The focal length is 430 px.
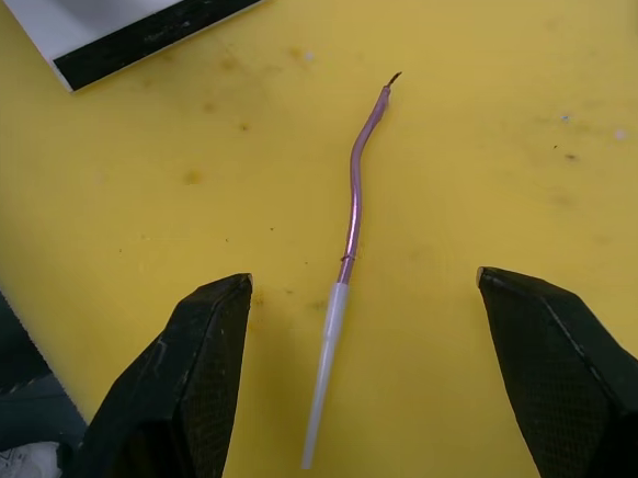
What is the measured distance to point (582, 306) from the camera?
0.241ft

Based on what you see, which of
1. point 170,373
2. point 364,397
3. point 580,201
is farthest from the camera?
point 580,201

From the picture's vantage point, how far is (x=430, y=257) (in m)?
0.125

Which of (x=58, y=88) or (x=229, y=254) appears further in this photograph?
(x=58, y=88)

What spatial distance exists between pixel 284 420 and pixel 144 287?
54 millimetres

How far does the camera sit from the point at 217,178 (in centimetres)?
13.6

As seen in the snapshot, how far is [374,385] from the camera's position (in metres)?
0.108

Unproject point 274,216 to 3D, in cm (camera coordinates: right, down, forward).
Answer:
(-1.4, -0.7, 13.0)

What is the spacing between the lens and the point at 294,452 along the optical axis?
0.100 metres

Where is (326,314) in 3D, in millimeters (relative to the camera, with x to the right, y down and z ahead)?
(2, 21, 118)

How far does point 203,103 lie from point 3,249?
0.076m

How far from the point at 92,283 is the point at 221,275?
3.7cm

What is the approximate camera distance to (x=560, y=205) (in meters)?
0.135

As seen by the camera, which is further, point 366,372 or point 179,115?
point 179,115

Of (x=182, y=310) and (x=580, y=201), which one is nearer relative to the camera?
(x=182, y=310)

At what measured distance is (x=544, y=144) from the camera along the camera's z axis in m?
0.145

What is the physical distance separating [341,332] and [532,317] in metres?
0.052

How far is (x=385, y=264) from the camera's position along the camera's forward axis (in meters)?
0.124

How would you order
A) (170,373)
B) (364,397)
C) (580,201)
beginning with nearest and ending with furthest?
(170,373)
(364,397)
(580,201)

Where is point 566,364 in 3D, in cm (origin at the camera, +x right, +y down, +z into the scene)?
(4.0, 2.0, 6.7)

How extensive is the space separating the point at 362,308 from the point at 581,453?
63 mm

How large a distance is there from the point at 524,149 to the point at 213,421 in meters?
0.129

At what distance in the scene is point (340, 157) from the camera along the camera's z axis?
0.139 meters
